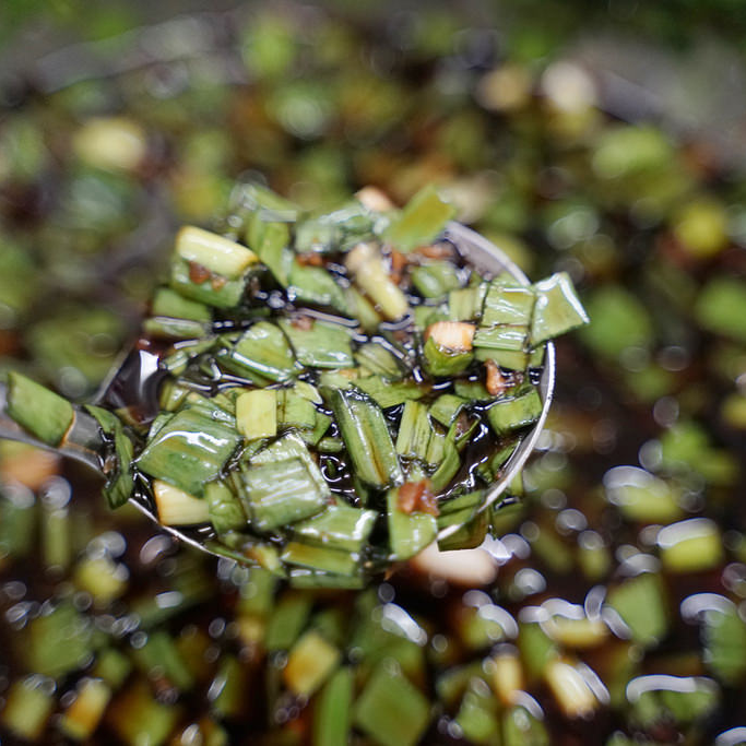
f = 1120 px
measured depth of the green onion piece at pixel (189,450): 13.0 cm
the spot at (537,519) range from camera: 17.1 cm
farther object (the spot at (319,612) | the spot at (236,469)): the spot at (319,612)
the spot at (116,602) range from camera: 16.0 cm
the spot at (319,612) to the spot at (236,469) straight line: 3.9 cm
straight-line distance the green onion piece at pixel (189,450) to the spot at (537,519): 6.2 cm
